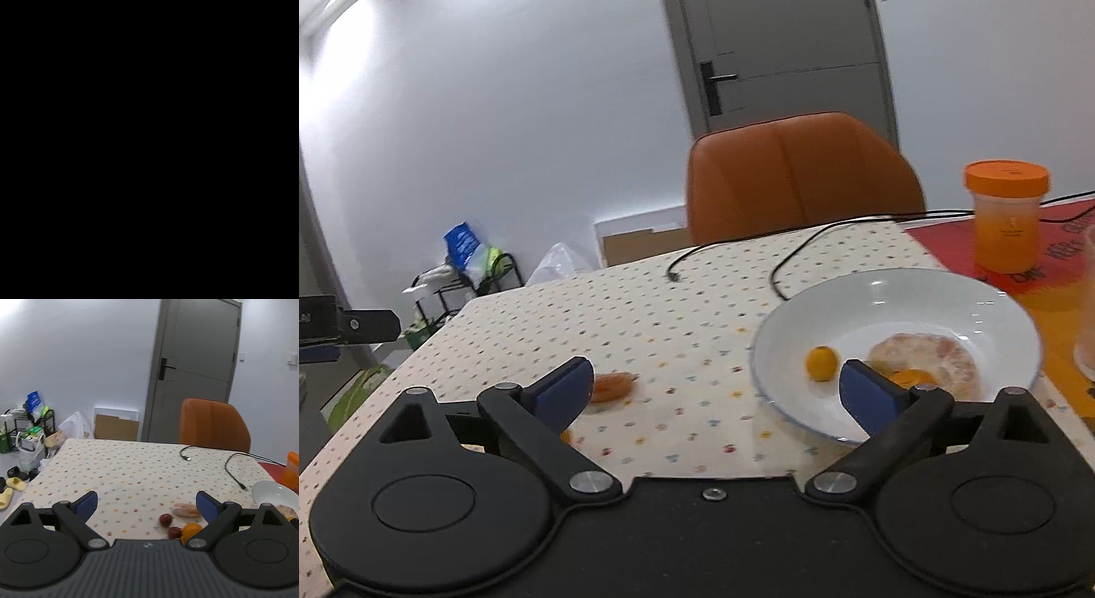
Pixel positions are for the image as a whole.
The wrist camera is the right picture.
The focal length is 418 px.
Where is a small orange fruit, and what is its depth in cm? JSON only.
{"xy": [821, 363], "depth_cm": 28.7}
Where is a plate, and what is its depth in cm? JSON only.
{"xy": [925, 296], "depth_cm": 32.8}
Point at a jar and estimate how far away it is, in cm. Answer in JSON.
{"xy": [1006, 222], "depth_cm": 35.4}
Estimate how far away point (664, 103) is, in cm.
168.1
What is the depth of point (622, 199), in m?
1.835
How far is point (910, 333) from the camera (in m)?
0.285
